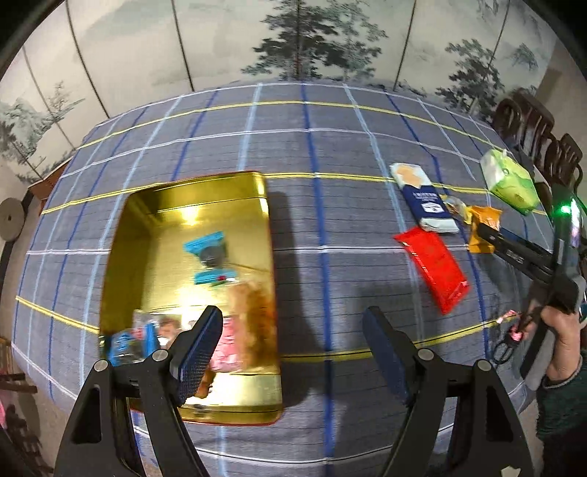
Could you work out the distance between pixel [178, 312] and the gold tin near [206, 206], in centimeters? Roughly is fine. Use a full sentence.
The straight-line distance between pixel [178, 312] and the gold tin near [206, 206] is 13 centimeters.

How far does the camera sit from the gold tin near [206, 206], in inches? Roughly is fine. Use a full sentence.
In camera coordinates, the gold tin near [206, 206] has a depth of 10 inches.

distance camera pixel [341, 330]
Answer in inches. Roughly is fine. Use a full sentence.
Along the camera's viewing axis, pixel [341, 330] is 8 inches out.

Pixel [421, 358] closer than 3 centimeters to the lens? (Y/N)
N.

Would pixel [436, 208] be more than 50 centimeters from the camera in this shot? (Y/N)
N.

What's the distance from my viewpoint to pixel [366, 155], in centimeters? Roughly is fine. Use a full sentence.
From the viewpoint of this photo, pixel [366, 155] is 31 centimeters away.

